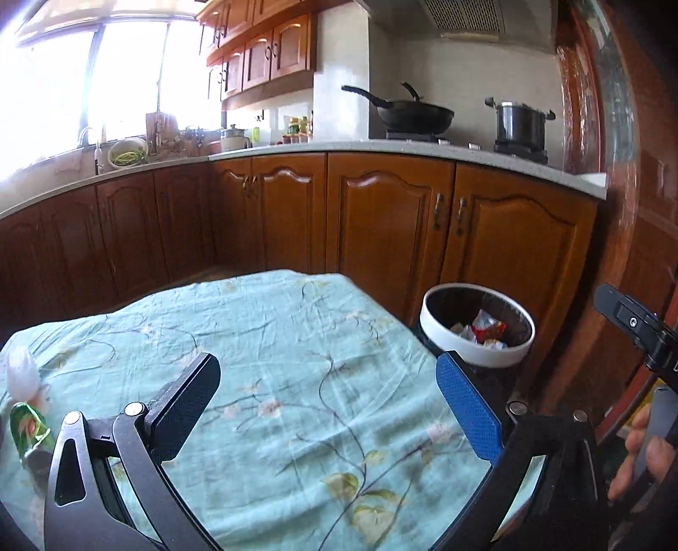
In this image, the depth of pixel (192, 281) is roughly 1512 millimetres.
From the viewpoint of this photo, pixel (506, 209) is 578 millimetres away.
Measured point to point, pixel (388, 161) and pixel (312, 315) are 579 millimetres apart.
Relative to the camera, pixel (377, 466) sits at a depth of 186 millimetres.
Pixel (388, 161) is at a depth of 742 millimetres.
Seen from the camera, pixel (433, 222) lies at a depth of 726 millimetres.
